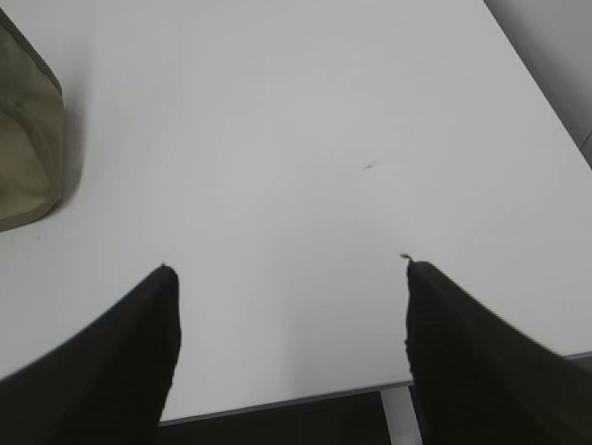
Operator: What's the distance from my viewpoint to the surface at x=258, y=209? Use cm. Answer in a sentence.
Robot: The surface at x=258, y=209 has a depth from the camera of 38.8 cm.
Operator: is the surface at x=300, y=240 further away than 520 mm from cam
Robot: no
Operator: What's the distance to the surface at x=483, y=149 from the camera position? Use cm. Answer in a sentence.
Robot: The estimated depth of the surface at x=483, y=149 from the camera is 40.0 cm.
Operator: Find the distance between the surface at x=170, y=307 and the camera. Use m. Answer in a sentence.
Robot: In camera coordinates, the surface at x=170, y=307 has a depth of 0.111 m.
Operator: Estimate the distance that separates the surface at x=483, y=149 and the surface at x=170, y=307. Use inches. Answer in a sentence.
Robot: The distance from the surface at x=483, y=149 to the surface at x=170, y=307 is 14.1 in.
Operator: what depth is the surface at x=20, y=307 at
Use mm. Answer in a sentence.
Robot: The surface at x=20, y=307 is at a depth of 360 mm.
